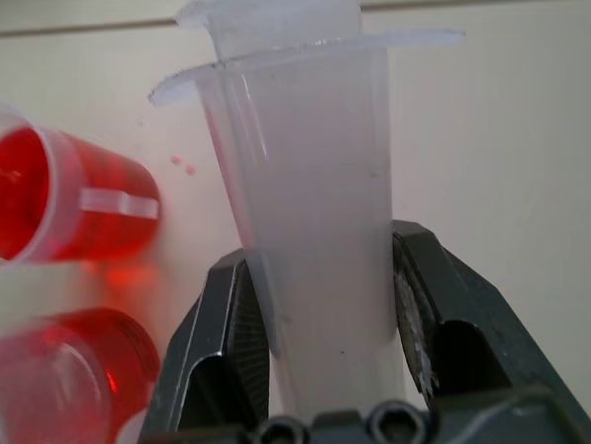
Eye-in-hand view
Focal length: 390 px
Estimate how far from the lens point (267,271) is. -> The camera is 8.0 cm from point (267,271).
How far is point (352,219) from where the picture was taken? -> Around 7.5 cm.
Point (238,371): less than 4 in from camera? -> yes
